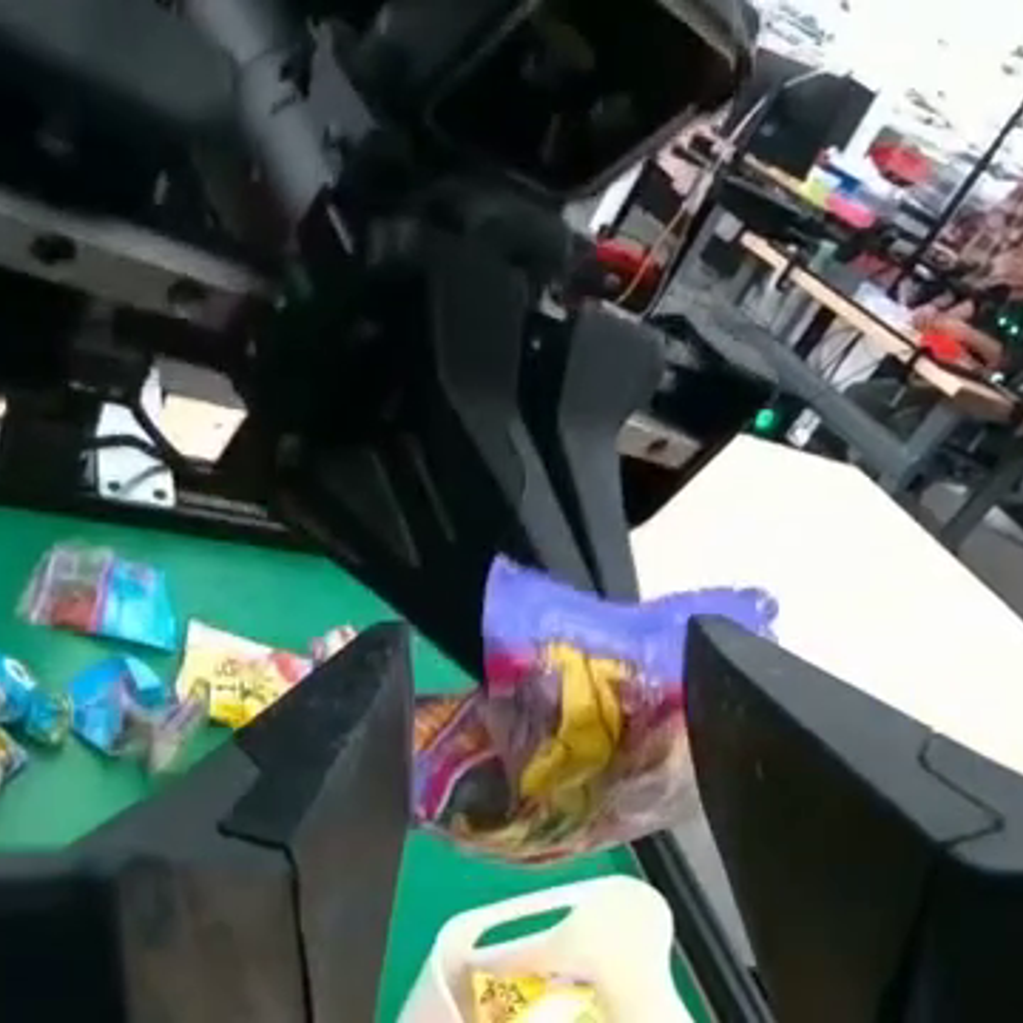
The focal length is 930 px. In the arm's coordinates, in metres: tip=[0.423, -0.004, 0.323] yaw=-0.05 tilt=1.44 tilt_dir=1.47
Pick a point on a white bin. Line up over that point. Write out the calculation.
White bin: pixel (609, 947)
Going straight down, the gripper lands at: (458, 808)
Offset right in the picture ≈ 0.185 m
Offset up in the picture ≈ 0.194 m (as if seen from straight overhead; perspective puts the point's pixel below the landing spot)
Picture right, in the arm's axes = (cos(yaw), sin(yaw)) = (cos(-0.05), sin(-0.05)) = (0.999, -0.050)
Picture up, in the arm's axes = (-sin(yaw), cos(yaw)) = (0.050, 0.999)
Move = offset right × picture right + offset up × picture up = 0.185 × (0.999, -0.050) + 0.194 × (0.050, 0.999) = (0.195, 0.185) m
Goal = tip + move = (0.423, -0.004) + (0.195, 0.185) = (0.618, 0.181) m
Distance to move = √(0.195² + 0.185²) = 0.269 m
Lined up already (within 0.02 m)? 0.269 ≥ 0.02, so no
